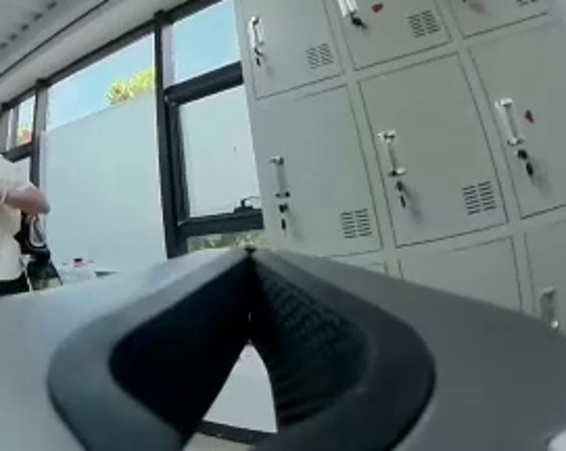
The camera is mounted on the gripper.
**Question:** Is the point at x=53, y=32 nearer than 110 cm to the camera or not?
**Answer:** No.

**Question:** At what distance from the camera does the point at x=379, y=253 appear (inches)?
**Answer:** 30.1 in.

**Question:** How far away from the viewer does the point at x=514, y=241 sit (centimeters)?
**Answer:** 65.9 cm.

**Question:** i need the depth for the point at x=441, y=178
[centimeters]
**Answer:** 69.5 cm.

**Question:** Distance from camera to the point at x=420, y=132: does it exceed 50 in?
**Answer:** No.

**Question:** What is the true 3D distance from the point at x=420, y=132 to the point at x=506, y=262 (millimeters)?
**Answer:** 352 mm.

